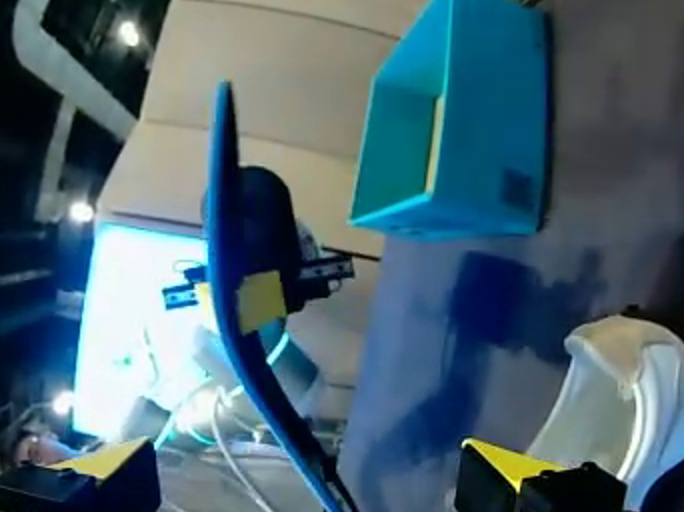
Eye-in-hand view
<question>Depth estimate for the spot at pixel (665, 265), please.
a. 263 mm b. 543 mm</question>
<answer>a.</answer>
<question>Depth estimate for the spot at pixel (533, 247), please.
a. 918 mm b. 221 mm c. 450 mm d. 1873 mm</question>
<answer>c.</answer>
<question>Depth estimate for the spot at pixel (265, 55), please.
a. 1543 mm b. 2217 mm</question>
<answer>b.</answer>
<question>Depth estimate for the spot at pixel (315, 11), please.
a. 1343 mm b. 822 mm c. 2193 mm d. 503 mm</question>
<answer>c.</answer>
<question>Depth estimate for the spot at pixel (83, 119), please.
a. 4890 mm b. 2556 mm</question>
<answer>a.</answer>
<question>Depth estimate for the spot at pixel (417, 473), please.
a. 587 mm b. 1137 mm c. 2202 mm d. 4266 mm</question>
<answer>a.</answer>
